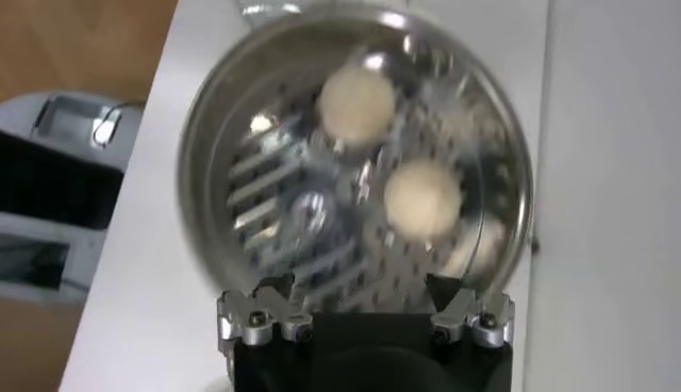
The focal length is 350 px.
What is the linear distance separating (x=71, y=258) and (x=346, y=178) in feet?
2.933

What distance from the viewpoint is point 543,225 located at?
53.3 cm

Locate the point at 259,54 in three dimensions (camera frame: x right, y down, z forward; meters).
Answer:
(-0.076, -0.127, 0.309)

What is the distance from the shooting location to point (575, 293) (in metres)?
0.521

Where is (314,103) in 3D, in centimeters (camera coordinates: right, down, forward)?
(-3.1, -9.8, 36.4)

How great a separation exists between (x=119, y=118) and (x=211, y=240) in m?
0.920

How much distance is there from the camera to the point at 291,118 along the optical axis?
35.9 cm

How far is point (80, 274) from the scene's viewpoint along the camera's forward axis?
2.893ft

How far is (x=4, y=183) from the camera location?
704mm

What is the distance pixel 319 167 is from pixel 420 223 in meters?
0.115

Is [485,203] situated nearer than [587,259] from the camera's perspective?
Yes

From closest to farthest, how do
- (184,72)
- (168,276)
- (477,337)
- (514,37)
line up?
(477,337) → (168,276) → (184,72) → (514,37)

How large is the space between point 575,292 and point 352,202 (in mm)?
403

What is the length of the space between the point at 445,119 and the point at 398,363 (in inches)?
11.85

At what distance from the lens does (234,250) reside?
327mm

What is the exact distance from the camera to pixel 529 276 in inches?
20.42

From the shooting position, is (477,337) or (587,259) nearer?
(477,337)

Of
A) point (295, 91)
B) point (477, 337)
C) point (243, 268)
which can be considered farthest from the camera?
point (295, 91)

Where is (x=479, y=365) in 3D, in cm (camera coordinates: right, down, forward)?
(5.3, 6.6, 13.5)

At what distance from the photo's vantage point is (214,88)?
284mm

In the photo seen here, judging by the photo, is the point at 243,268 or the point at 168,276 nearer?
the point at 243,268

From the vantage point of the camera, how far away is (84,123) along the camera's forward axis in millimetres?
1032

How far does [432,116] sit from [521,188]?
0.126m
